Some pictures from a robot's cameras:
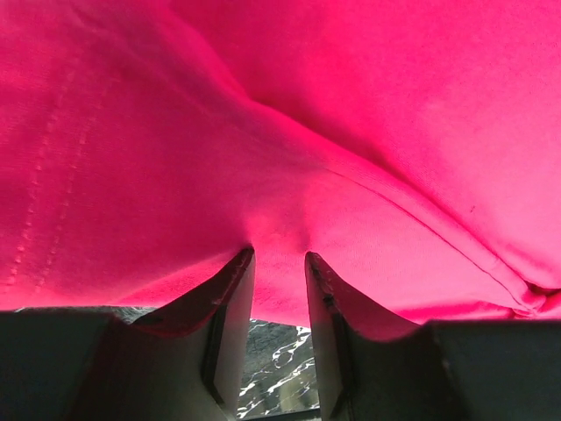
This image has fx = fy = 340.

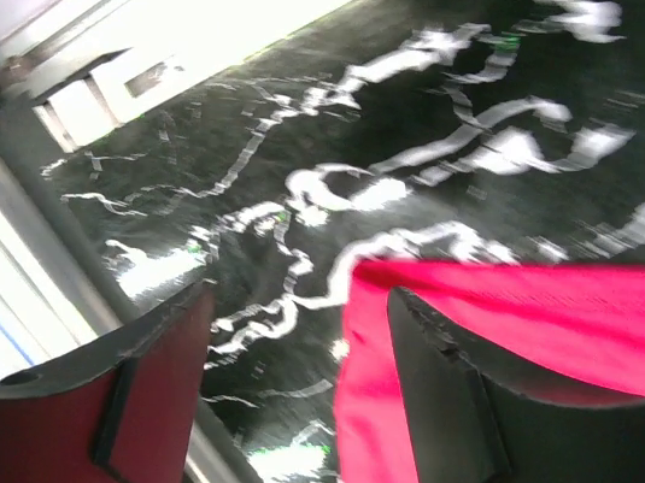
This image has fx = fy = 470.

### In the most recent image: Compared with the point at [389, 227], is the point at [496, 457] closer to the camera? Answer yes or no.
yes

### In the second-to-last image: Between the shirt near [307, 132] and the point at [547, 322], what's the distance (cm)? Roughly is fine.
9 centimetres

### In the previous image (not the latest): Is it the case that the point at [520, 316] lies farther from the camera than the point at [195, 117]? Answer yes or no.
yes

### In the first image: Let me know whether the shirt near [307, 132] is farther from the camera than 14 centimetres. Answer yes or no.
no

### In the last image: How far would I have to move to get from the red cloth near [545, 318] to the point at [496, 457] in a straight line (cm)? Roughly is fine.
15 centimetres

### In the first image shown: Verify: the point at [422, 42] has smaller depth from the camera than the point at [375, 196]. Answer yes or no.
yes

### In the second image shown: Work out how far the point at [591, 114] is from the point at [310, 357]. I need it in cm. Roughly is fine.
17 centimetres

